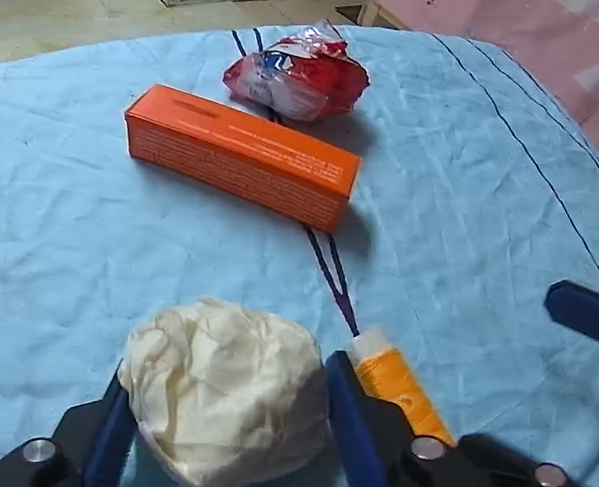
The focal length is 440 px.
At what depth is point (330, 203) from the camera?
0.514ft

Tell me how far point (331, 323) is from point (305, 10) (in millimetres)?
2078

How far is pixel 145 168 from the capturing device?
0.166 metres

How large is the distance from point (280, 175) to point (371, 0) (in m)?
1.704

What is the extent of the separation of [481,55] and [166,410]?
34.6 centimetres

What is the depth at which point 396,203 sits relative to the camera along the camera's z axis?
18.8 cm

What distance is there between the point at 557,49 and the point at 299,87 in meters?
1.297

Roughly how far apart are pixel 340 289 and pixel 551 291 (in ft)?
0.265

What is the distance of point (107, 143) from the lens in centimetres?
16.9

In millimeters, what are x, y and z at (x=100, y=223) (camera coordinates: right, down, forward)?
(-72, -8, 147)

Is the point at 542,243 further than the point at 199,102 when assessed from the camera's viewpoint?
Yes

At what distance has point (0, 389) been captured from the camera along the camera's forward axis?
10.4cm

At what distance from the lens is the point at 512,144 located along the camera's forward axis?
0.810ft

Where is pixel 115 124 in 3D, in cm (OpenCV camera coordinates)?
(-8.1, -5.4, 17.6)

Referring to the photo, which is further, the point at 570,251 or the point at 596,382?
the point at 570,251

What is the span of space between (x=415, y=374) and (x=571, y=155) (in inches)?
8.91

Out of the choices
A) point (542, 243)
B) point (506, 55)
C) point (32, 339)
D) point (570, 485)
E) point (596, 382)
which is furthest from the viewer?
point (506, 55)

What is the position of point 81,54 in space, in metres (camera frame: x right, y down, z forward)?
(-0.116, -0.107, 0.202)

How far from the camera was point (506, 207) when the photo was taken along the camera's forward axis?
20.9cm

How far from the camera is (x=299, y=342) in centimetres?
10.4

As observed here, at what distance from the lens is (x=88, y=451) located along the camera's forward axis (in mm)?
71

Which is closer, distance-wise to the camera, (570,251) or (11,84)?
(11,84)

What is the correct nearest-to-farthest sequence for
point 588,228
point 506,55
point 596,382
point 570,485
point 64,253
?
point 570,485, point 64,253, point 596,382, point 588,228, point 506,55
